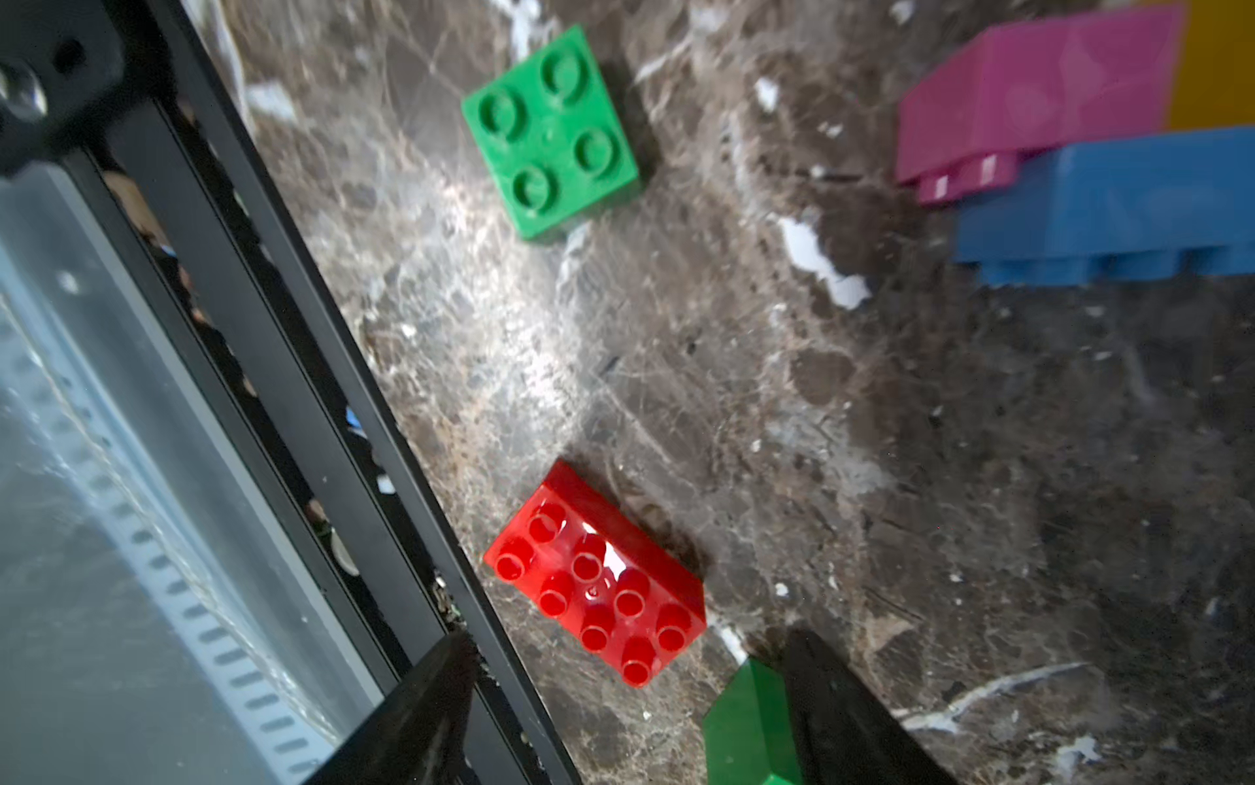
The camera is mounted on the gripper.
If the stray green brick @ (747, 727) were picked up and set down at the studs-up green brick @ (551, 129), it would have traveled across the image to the left.
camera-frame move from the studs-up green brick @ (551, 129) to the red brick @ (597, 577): 0.4 inches right, 4.1 inches down and 0.9 inches forward
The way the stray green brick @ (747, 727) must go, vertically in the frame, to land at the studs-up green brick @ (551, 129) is up.
